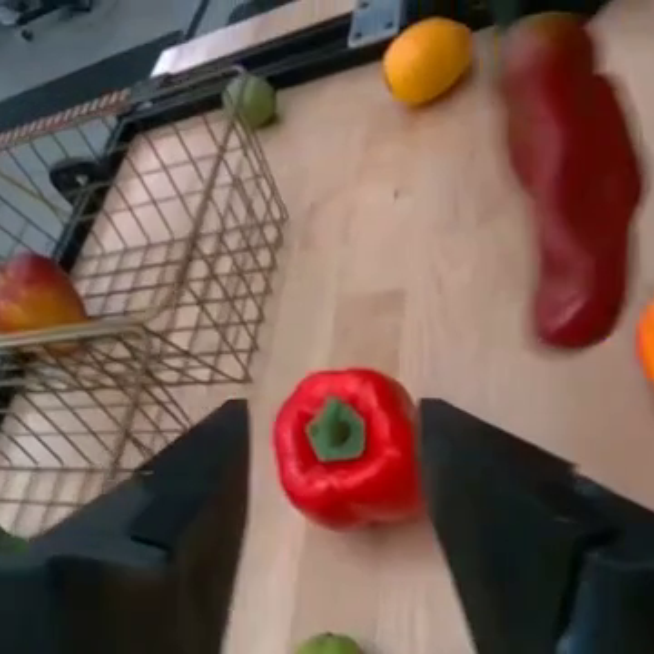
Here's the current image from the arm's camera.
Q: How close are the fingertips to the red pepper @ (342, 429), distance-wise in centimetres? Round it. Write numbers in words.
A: seventeen centimetres
